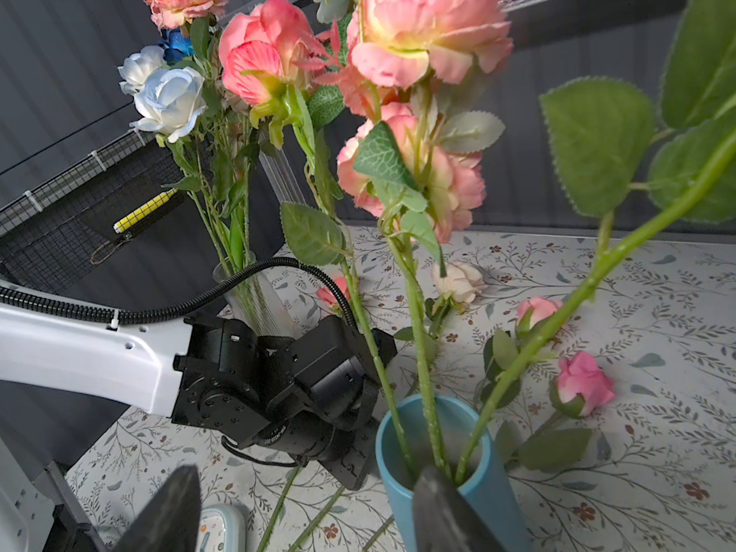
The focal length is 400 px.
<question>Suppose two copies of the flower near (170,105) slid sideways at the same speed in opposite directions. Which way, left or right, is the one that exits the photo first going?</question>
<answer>Left</answer>
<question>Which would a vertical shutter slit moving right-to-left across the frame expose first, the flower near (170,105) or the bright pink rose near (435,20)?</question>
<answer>The bright pink rose</answer>
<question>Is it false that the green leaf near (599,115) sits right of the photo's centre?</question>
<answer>No</answer>
